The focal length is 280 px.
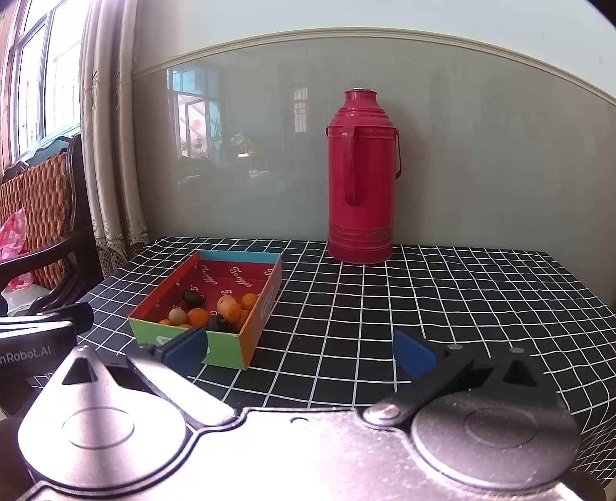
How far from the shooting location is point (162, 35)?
0.586m

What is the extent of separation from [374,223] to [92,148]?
77.1 centimetres

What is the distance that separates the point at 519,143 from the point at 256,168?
2.264ft

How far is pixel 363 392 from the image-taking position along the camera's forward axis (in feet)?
0.928

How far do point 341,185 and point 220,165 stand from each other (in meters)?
0.356

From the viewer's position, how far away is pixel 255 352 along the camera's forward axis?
0.352m

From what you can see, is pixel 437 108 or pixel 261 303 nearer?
pixel 261 303

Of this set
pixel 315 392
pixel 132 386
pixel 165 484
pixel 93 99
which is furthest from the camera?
pixel 93 99

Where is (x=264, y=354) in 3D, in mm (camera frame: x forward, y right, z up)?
(348, -46, -117)

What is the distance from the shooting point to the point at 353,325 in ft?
1.308

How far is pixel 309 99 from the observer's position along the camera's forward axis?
60.7 centimetres

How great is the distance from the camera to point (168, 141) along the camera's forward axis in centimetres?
71.3

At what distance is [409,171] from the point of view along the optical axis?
2.046 feet

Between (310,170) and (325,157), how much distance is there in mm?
47

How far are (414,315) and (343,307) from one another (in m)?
0.112

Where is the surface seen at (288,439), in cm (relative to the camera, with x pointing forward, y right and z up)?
(4.8, -0.2, -3.5)

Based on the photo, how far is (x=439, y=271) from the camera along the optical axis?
53.6 cm

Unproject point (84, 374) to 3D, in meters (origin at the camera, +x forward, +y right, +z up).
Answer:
(0.066, -0.068, -0.036)

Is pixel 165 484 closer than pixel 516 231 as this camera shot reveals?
Yes

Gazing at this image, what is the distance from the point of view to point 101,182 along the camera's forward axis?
625mm

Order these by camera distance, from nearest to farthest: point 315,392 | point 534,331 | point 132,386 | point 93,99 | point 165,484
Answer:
point 165,484
point 132,386
point 315,392
point 534,331
point 93,99

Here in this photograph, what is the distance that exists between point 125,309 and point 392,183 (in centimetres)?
56.0

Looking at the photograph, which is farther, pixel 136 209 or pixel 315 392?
pixel 136 209
